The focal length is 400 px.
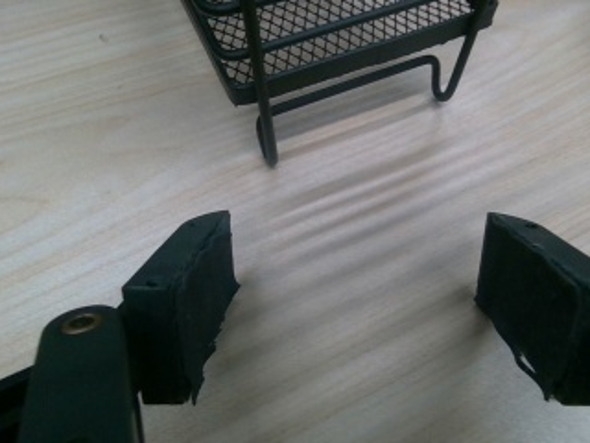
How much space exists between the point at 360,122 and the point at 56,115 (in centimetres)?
10.2

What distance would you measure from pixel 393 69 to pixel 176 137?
0.074m

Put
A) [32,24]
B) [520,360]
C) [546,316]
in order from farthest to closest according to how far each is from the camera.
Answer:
[32,24] > [520,360] > [546,316]

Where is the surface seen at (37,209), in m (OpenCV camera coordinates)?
(-0.074, -0.004, 0.121)

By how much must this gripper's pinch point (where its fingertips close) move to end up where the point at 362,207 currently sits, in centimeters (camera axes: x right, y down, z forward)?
(0.2, -1.0, 0.6)

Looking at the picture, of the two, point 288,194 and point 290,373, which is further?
point 288,194

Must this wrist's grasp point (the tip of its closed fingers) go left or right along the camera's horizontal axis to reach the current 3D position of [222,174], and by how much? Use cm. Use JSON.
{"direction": "left", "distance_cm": 4.1}

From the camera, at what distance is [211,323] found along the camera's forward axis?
0.081m

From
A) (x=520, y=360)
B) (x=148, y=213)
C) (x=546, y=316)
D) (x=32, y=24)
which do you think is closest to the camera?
(x=546, y=316)

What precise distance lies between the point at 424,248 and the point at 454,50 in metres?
0.086

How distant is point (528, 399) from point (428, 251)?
0.043 m

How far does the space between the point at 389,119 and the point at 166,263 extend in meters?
0.092

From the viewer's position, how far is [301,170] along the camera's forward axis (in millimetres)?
124

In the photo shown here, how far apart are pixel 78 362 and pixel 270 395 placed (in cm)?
4.9

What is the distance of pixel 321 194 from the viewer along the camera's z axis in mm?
120

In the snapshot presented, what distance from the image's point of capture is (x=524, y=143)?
0.416ft

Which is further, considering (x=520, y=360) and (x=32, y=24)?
(x=32, y=24)

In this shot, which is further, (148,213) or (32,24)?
(32,24)

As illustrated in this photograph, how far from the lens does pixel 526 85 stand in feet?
0.455

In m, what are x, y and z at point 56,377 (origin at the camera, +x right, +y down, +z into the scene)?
(-0.031, 0.021, 0.054)

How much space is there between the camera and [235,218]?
11.7cm

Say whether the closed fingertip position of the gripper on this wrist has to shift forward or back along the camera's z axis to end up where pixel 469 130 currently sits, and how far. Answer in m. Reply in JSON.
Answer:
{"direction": "forward", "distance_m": 0.019}

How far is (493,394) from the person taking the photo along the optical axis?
0.092m

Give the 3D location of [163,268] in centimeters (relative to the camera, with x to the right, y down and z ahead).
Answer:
(-2.3, 0.8, 7.1)

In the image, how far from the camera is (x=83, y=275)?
0.111m

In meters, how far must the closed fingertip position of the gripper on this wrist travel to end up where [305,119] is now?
0.049

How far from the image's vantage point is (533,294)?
68 mm
